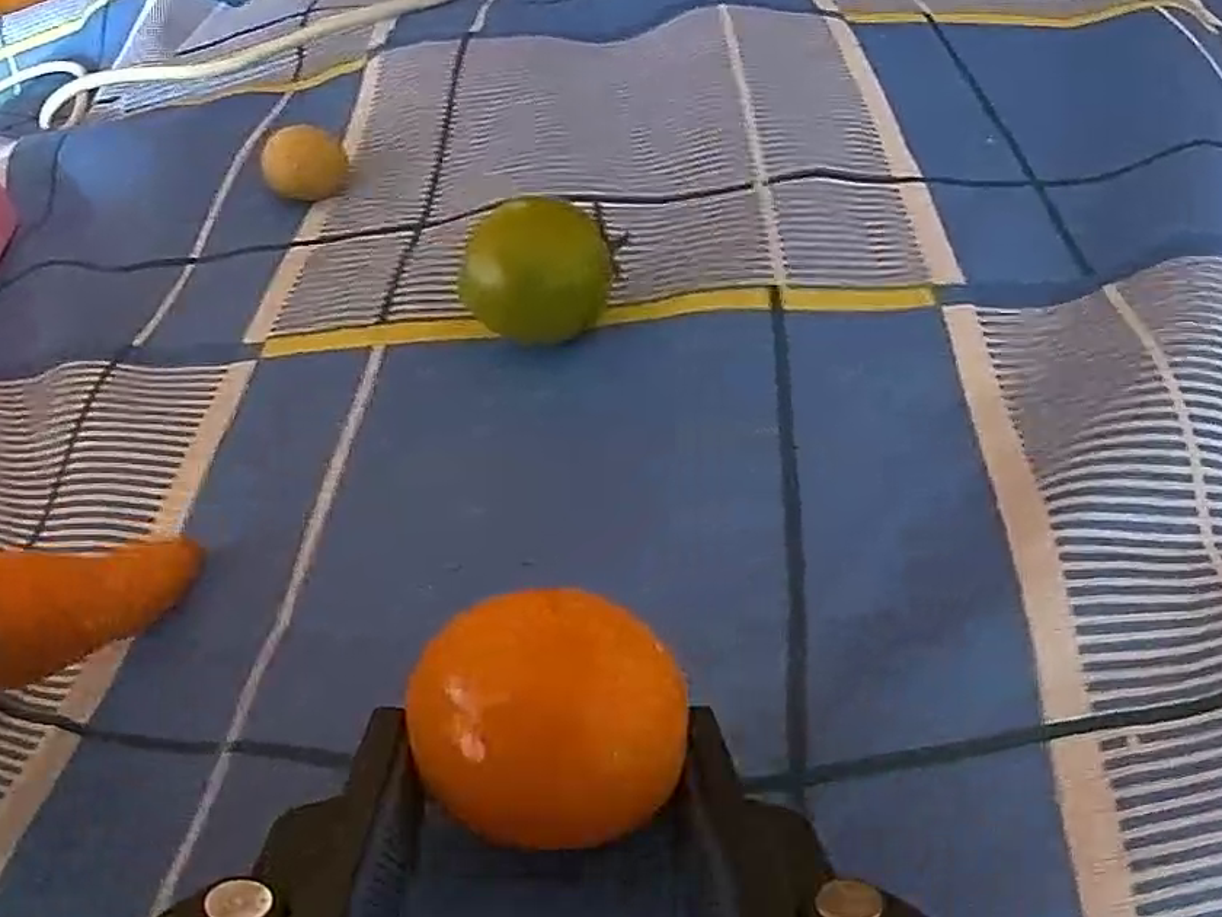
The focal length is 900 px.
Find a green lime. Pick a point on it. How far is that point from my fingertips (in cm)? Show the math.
Where the fingertips would meet: at (542, 738), depth: about 12.9 cm
Green lime: at (538, 267), depth: about 18.0 cm
Forward = object depth - fingertip depth = 18.0 - 12.9 = 5.1 cm
Right of the fingertips: about 0.0 cm
Down from the fingertips: about -8.2 cm
Total distance = sqrt(forward^2 + right^2 + down^2) = sqrt(5.1^2 + 0.0^2 + (-8.2)^2) = 9.7 cm
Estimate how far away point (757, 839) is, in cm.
8.8
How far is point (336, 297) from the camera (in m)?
0.224
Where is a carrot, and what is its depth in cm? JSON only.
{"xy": [53, 609], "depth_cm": 13.2}
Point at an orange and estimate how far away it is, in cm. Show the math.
Location: (546, 708)
Edges: (408, 719), (685, 719)
Apparent size = 685 - 408 = 277 px
Actual size: about 3.4 cm
Distance = focal length * actual size / apparent size = 900 * 3.4 / 277 = 11.0 cm
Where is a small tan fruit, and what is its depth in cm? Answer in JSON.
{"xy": [304, 162], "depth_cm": 25.3}
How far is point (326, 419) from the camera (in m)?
0.195
